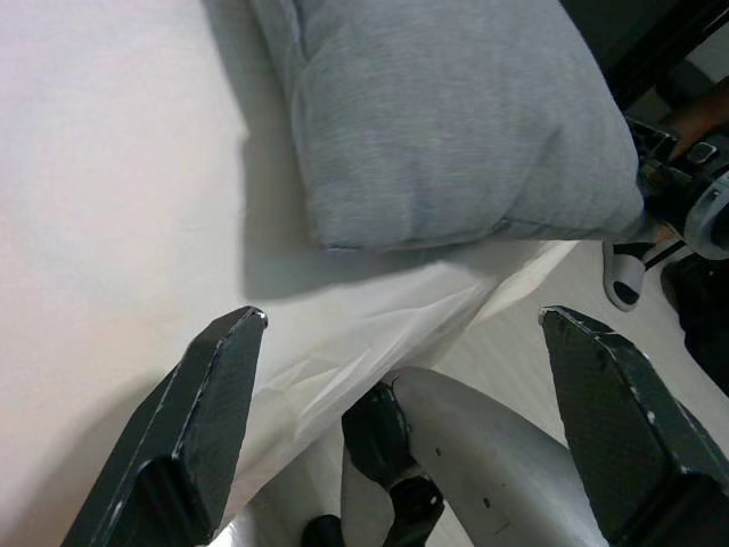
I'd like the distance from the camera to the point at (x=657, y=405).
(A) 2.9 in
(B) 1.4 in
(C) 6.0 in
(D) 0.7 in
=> A
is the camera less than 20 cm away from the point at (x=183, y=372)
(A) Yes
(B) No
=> A
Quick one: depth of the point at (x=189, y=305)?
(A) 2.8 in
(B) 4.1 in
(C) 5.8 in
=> C
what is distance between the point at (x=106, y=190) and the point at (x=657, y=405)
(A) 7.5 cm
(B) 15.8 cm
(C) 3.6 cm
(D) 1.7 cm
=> B
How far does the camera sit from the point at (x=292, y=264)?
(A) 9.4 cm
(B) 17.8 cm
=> B
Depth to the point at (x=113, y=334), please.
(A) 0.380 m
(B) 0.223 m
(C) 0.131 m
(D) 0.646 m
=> C
